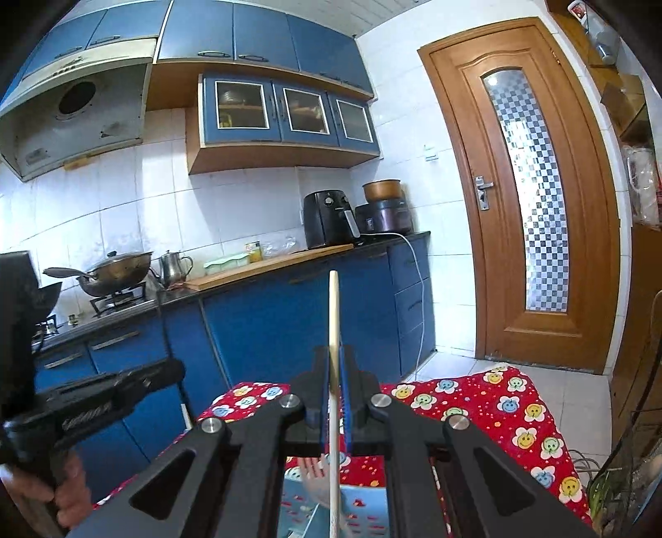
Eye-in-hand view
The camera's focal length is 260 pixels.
what's the real distance the surface at <434, 239> to the surface at <492, 271>
=> 0.395 m or so.
What's the camera depth reading for the surface at <434, 239>?
=> It's about 1.384 m away.
Depth to the surface at <498, 410>, please.
=> The surface at <498, 410> sits about 0.275 m away.
What's the z-distance of the surface at <399, 431> from the camera?
=> That's 0.065 m.
